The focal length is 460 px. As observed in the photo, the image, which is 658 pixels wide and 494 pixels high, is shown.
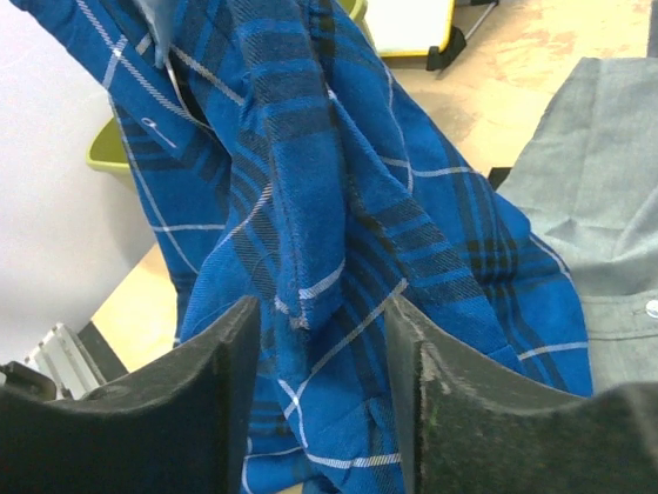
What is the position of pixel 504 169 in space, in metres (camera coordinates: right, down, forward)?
(0.171, -0.075, 0.450)

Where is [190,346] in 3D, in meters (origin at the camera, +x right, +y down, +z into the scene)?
(-0.030, 0.022, 0.099)

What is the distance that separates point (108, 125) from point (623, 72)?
0.61 meters

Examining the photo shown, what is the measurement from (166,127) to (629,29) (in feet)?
1.72

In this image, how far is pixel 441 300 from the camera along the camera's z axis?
0.17 meters

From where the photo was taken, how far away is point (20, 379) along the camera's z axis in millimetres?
416

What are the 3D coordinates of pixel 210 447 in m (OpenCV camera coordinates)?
(-0.022, 0.038, 0.086)

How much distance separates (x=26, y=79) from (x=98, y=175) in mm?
152

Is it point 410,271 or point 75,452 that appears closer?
point 75,452

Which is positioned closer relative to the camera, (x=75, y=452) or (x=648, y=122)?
(x=75, y=452)

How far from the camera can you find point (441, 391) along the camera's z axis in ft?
0.26

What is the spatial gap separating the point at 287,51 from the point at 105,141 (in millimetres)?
578

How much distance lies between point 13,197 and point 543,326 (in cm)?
67.1

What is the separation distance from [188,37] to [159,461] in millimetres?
161

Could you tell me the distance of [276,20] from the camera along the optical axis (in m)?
0.15

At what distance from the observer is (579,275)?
299 millimetres

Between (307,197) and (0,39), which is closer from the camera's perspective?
(307,197)

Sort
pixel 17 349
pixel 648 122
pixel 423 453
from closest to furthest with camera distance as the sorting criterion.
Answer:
pixel 423 453
pixel 648 122
pixel 17 349

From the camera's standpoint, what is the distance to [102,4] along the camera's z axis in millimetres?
185

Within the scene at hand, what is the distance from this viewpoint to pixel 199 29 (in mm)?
172

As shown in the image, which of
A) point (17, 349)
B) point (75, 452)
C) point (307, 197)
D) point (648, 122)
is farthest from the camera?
point (17, 349)

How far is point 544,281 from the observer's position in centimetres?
26.4

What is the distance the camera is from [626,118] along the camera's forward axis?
33.5 cm
